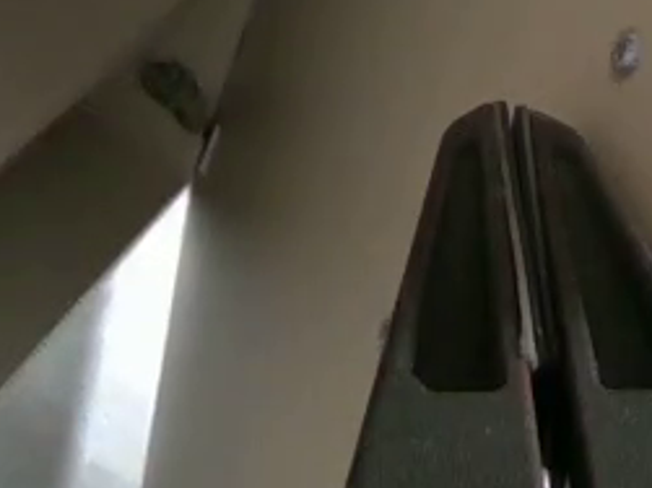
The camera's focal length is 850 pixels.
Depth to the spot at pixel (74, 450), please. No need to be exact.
I'd say 72 cm.
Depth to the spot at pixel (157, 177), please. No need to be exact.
I'd say 72 cm.
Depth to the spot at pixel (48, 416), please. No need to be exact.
I'd say 72 cm.
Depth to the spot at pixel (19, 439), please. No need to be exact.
I'd say 70 cm.
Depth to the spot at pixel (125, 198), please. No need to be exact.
I'd say 71 cm.
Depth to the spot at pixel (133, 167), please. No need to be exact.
I'd say 72 cm.
